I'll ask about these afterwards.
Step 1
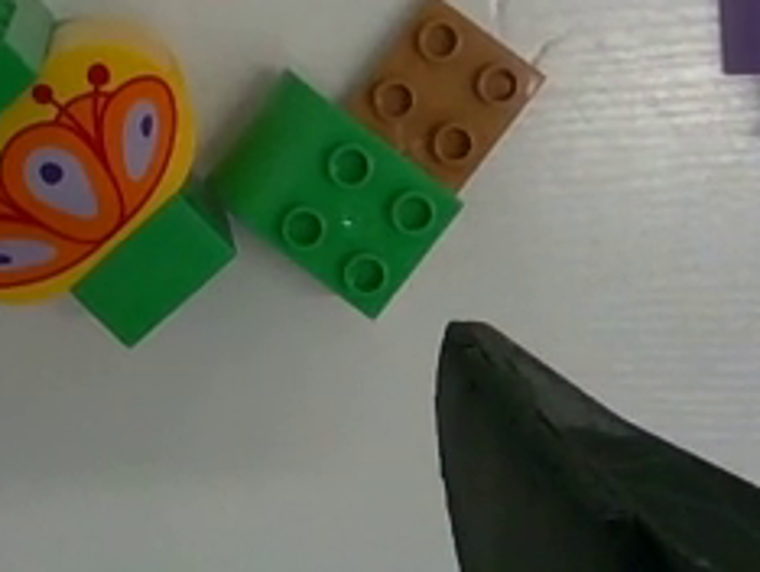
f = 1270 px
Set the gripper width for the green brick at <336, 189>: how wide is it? Approximately 3 centimetres
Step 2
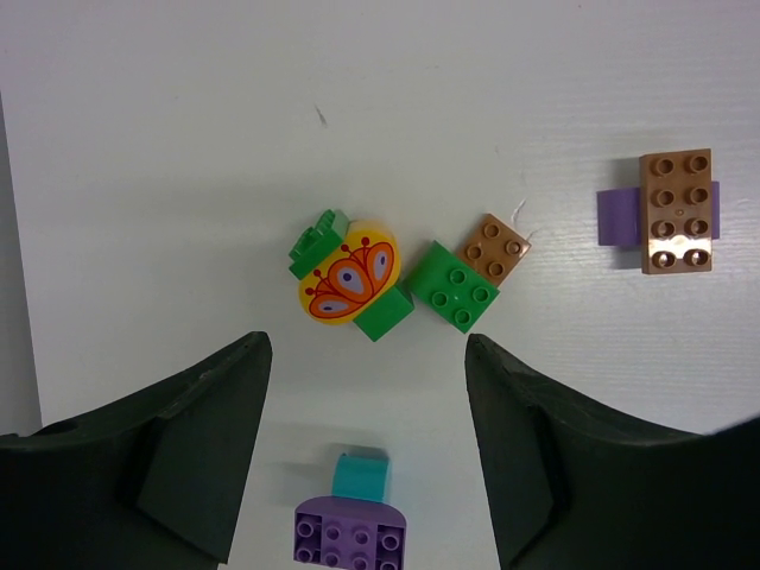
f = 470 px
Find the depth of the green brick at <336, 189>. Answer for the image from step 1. Approximately 26 centimetres
